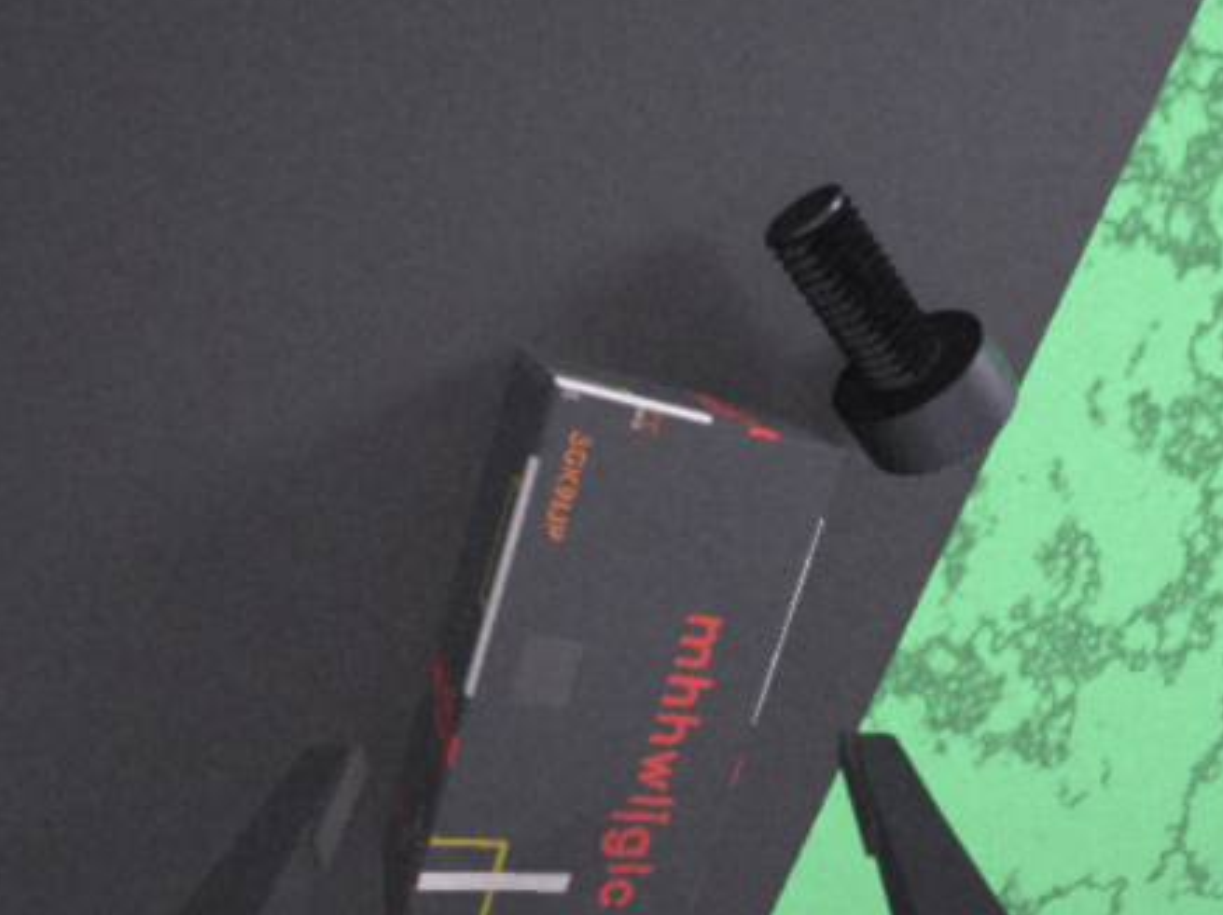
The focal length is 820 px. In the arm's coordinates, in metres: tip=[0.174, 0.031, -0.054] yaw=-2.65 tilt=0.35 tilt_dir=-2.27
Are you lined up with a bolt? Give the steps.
Bolt: at (894, 351)
Where the gripper would land: (593, 732)
Error right in the image ≈ 0.060 m
Error up in the image ≈ 0.054 m
Image right, in the arm's axes = (cos(yaw), sin(yaw)) = (cos(-2.65), sin(-2.65)) = (-0.882, -0.472)
Image up, in the arm's axes = (-sin(yaw), cos(yaw)) = (0.472, -0.882)
Move = error right × image right + error up × image up = 0.060 × (-0.882, -0.472) + 0.054 × (0.472, -0.882) = (-0.027, -0.076) m
Target = tip + move = (0.174, 0.031) + (-0.027, -0.076) = (0.147, -0.045) m
Distance to move = √((-0.027)² + (-0.076)²) = 0.081 m
Lined up (within 0.02 m)? 0.081 ≥ 0.02, so no
